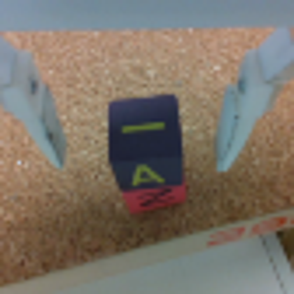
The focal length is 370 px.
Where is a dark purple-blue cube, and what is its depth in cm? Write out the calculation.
Pixel: (148, 148)
Opposite edges: (145, 99), (145, 187)
Span in the image = 187 − 99 = 88 px
Physical span ≈ 4.4 cm
Distance = focal length × physical span / span in the image = 370 × 4.4 / 88 = 18.5 cm
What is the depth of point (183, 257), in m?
0.311
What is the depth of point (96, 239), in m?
0.214
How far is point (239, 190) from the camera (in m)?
0.222
